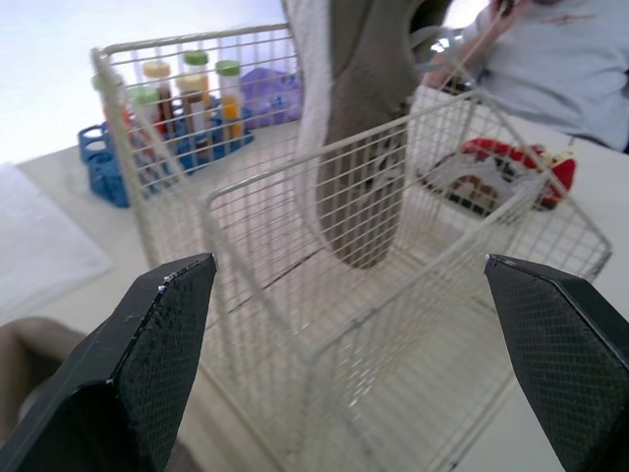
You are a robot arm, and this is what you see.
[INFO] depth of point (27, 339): 0.188 m.
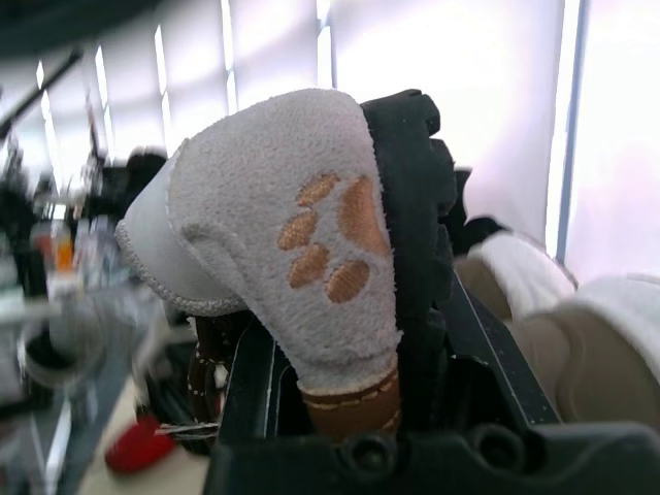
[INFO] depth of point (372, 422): 0.059 m.
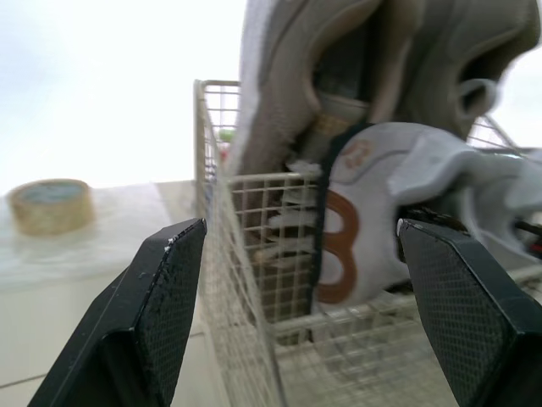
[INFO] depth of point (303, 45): 0.168 m.
